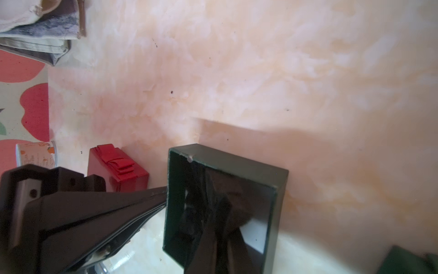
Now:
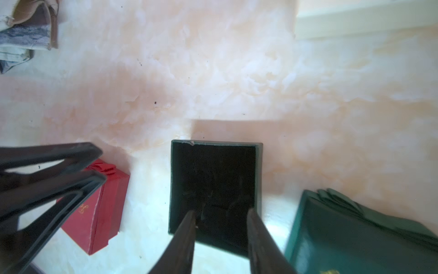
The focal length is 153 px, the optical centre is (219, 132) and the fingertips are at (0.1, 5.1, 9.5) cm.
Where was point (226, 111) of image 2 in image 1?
[259, 105]
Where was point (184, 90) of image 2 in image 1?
[203, 74]
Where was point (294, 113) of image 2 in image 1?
[385, 110]
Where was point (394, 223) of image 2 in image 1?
out of view
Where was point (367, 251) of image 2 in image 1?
out of view
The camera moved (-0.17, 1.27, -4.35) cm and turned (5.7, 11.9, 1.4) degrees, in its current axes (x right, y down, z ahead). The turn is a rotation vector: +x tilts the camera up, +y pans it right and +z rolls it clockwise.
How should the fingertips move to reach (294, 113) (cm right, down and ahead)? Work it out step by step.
Same point in image 1: (385, 110)
Lens distortion: small
Without the rotation = (385, 110) rotated by (-5.7, -11.9, -1.4) degrees = (327, 125)
Shift in x = 327 - 294 = 33 px
Pixels from centre = 327 - 219 = 108 px
Depth = (focal length * move right - pixels from centre * move ahead) / shift = (153 * (-0.17) - 108 * (-4.35)) / 33 = (-26.01 - (-469.8)) / 33 = 443.79 / 33 = 13.4 cm
Right of the camera = (x - centre x) * depth / focal length = (294 - 219) * 13.4 / 153 = 6.6 cm
Down from the camera = (y - centre y) * depth / focal length = (113 - 132) * 13.4 / 153 = -1.7 cm
Offset = (right, down, depth) - fingertips = (6.6, -1.7, 13.4) - (0.1, 5.1, 9.5) = (6.5, -6.8, 3.9) cm
Would closing now pinch that exact spot? no
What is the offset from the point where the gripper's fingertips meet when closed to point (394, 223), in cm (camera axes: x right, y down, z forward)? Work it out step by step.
Same point in image 1: out of view, so can't triangulate
Depth ≈ 10.0 cm
Right of the camera ≈ 11.4 cm
Down from the camera ≈ 5.6 cm
Offset = (right, down, depth) - fingertips = (11.4, 5.6, 10.0) - (0.1, 5.1, 9.5) = (11.3, 0.5, 0.5) cm
Would closing now pinch that exact spot? no
